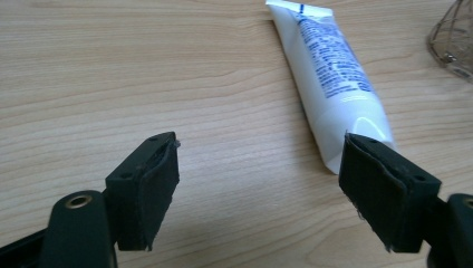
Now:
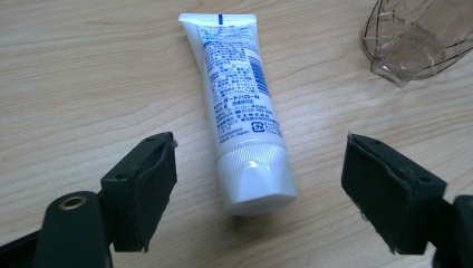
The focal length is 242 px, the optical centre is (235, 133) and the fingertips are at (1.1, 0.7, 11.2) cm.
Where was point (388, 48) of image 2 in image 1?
[461, 51]
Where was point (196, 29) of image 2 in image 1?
[287, 11]
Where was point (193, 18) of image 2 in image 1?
[279, 3]
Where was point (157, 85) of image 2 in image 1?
[243, 56]
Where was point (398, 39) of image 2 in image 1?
[469, 45]
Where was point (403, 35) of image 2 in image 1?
out of view
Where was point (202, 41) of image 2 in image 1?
[296, 20]
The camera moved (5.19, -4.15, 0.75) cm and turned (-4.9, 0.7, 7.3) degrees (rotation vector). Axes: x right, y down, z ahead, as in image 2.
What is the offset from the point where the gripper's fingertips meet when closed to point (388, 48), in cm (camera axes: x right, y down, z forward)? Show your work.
Match in image 1: (461, 51)
Lens distortion: small
With the camera's turn undone = (461, 51) rotated by (4.9, -0.7, -7.3) degrees = (450, -1)
Disparity in x = 450 − 388 = 62 px
Pixels from centre = 450 − 235 = 215 px
Depth = (focal length × move right − pixels from centre × move ahead) ÷ disparity = (242 × 5.19 − 215 × 0.75) ÷ 62 = (1255.98 − 161.25) ÷ 62 = 1094.73 ÷ 62 = 17.7 cm
Right of the camera = (x − centre x) × depth ÷ focal length = (388 − 235) × 17.7 ÷ 242 = 11.2 cm
Down from the camera = (y − centre y) × depth ÷ focal length = (48 − 133) × 17.7 ÷ 242 = -6.2 cm
Offset = (right, down, depth) − fingertips = (11.2, -6.2, 17.7) − (1.1, 0.7, 11.2) = (10.1, -6.9, 6.5) cm
Would the fingertips close on that exact spot? no
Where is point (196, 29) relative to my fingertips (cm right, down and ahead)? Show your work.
Match in image 1: (287, 11)
Lens distortion: small
With the camera's turn undone = (287, 11) rotated by (4.9, -0.7, -7.3) degrees = (268, -22)
Disparity in x = 268 − 196 = 72 px
Pixels from centre = 268 − 235 = 33 px
Depth = (focal length × move right − pixels from centre × move ahead) ÷ disparity = (242 × 5.19 − 33 × 0.75) ÷ 72 = (1255.98 − 24.75) ÷ 72 = 1231.23 ÷ 72 = 17.1 cm
Right of the camera = (x − centre x) × depth ÷ focal length = (196 − 235) × 17.1 ÷ 242 = -2.8 cm
Down from the camera = (y − centre y) × depth ÷ focal length = (29 − 133) × 17.1 ÷ 242 = -7.3 cm
Offset = (right, down, depth) − fingertips = (-2.8, -7.3, 17.1) − (1.1, 0.7, 11.2) = (-3.9, -8.0, 5.9) cm
Would the fingertips close on that exact spot? no
